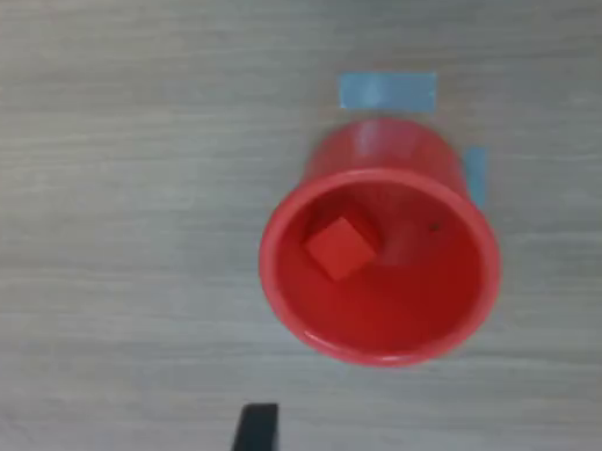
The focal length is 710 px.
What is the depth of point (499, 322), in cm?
37.5
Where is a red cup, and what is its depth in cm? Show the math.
Position in the image: (381, 271)
Edge pixels: (323, 140), (423, 360)
Apparent size = sqrt((423 - 323)^2 + (360 - 140)^2) = 242 px
Actual size ≈ 10.6 cm
Distance = focal length * actual size / apparent size = 710 * 10.6 / 242 = 31.1 cm
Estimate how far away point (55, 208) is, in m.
0.37
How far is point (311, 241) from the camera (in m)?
0.33
